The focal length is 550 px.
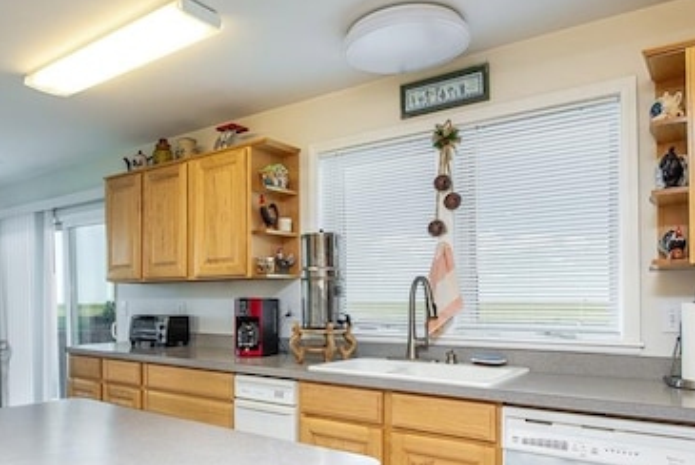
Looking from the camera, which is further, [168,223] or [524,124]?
[168,223]

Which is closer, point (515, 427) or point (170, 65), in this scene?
point (515, 427)

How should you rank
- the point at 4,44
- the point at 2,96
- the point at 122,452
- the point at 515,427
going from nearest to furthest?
the point at 122,452, the point at 515,427, the point at 4,44, the point at 2,96

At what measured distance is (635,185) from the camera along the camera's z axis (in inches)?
97.3

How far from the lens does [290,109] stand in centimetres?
351

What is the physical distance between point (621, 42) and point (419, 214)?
1.09 m

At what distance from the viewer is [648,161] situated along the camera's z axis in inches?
97.3

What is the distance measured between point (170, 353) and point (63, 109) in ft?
5.46

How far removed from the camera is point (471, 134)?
289 centimetres

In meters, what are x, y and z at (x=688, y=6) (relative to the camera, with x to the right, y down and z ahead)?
(1.29, -0.85, 2.48)

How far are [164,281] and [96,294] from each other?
1.34 m

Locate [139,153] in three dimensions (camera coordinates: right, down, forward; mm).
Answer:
(-1503, -559, 3892)

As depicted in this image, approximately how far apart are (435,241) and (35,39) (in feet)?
6.96

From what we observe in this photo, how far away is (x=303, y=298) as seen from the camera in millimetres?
3230

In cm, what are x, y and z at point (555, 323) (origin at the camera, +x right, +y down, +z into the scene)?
(91, 42, 262)

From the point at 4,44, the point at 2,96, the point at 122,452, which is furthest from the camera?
the point at 2,96

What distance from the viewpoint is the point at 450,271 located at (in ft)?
9.31

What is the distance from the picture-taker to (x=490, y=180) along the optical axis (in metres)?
2.83

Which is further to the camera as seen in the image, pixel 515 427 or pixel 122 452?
pixel 515 427

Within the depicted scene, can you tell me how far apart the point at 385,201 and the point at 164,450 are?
2.14 m

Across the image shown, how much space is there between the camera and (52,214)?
4.91 m

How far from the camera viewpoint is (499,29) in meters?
2.66

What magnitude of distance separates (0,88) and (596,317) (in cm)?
323
